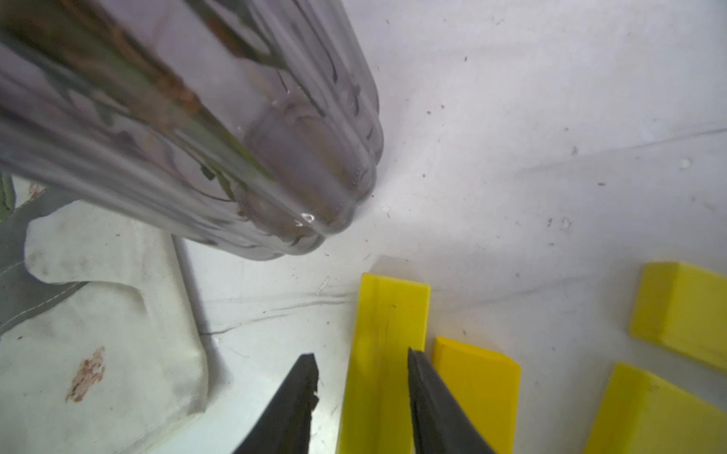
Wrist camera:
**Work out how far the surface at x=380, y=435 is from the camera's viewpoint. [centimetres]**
10.1 cm

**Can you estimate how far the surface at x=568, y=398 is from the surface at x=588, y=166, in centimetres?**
9.5 cm

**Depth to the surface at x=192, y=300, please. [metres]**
0.140 m

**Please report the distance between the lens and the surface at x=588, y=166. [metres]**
0.118 m

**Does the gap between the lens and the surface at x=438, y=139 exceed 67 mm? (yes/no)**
Yes

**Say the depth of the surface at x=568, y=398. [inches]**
4.1 in

